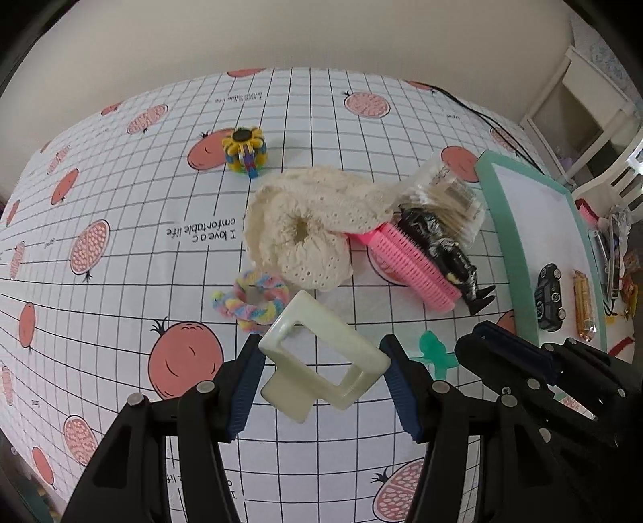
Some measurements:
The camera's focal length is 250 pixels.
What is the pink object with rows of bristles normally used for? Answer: Brushing hair
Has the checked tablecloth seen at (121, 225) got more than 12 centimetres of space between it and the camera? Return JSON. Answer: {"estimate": true}
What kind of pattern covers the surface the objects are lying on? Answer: A black grid with red fruit
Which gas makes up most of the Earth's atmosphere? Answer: Nitrogen
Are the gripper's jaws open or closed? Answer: Open
